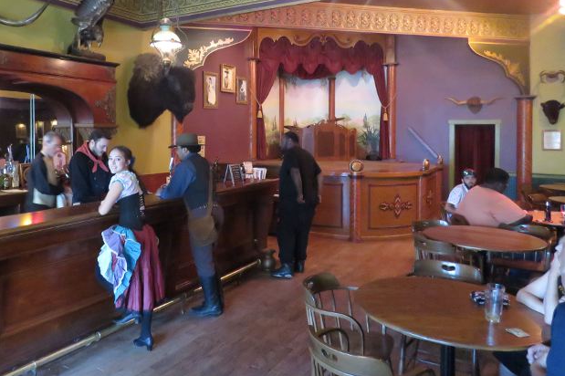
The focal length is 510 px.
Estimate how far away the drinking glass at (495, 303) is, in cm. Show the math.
Endpoints: (495, 283), (495, 323)
Physical size ≈ 18.8 cm
Size in pixels = 323 - 283 = 40 px
Distance = focal length · physical size / size in pixels = 510 · 18.8 / 40 = 239.7 cm
